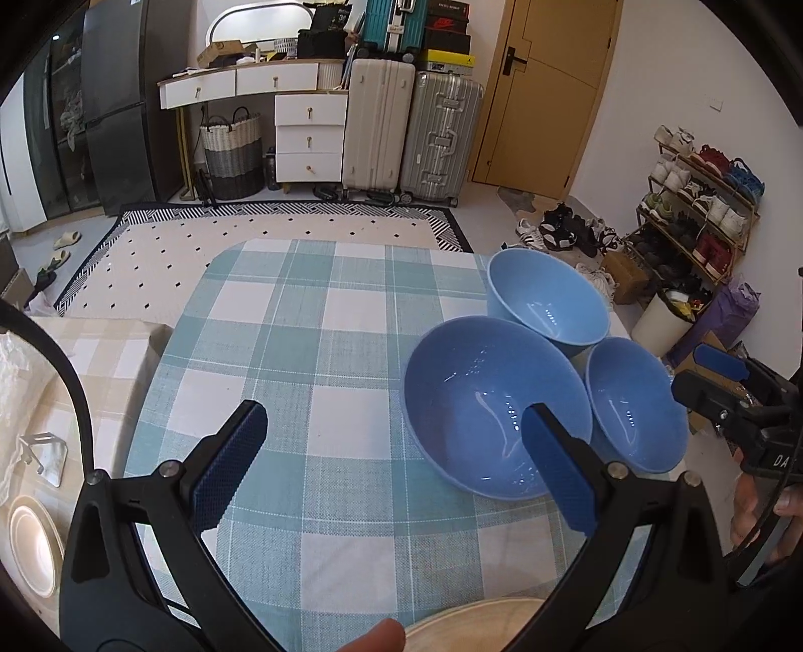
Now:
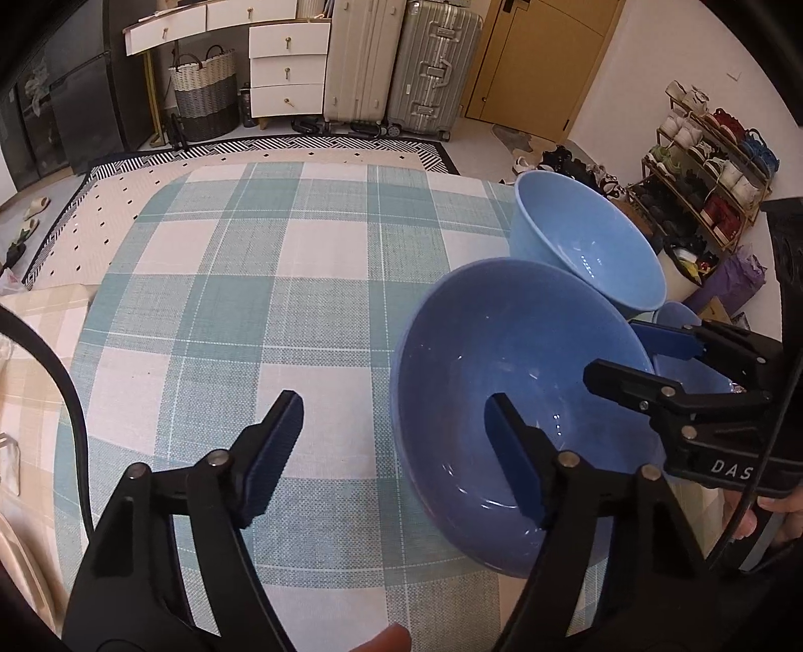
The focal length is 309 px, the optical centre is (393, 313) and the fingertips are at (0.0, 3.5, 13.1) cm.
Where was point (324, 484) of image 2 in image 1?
[354, 462]
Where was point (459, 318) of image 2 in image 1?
[441, 354]
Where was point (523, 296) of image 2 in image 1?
[484, 340]
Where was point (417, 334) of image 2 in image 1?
[414, 367]
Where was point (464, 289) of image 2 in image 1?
[444, 337]
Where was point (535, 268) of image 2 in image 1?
[495, 322]
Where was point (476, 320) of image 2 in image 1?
[454, 358]
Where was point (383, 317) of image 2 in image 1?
[397, 357]
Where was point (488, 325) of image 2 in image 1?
[463, 362]
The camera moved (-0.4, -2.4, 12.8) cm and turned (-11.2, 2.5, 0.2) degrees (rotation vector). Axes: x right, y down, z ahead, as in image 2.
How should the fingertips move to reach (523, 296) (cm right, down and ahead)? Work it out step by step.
In image 1: (484, 340)
Lens distortion: too large to triangulate
Estimated depth ≈ 20.5 cm
Right of the camera ≈ 9.2 cm
Down from the camera ≈ -1.2 cm
From the fingertips = (right, down, depth) − fingertips = (9.2, -1.2, 20.5) − (0.0, 3.5, 13.1) = (9.2, -4.7, 7.4) cm
Would closing now pinch that exact spot? no
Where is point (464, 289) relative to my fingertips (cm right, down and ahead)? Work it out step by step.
In image 1: (444, 337)
Lens distortion: small
Without the rotation = (444, 337) rotated by (11.2, -2.5, -0.2) degrees = (430, 276)
Shift in x = 430 − 464 = -34 px
Pixels from centre = 430 − 393 = 37 px
Depth = (focal length × move right − pixels from centre × move ahead) / shift = (309 × (-0.4) − 37 × 12.8) / (-34) = (-123.6 − 473.6) / (-34) = -597.2 / (-34) = 17.6 cm
Right of the camera = (x − centre x) × depth / focal length = (464 − 393) × 17.6 / 309 = 4.0 cm
Down from the camera = (y − centre y) × depth / focal length = (289 − 313) × 17.6 / 309 = -1.4 cm
From the fingertips = (right, down, depth) − fingertips = (4.0, -1.4, 17.6) − (0.0, 3.5, 13.1) = (4.0, -4.9, 4.5) cm
Would closing now pinch that exact spot? no
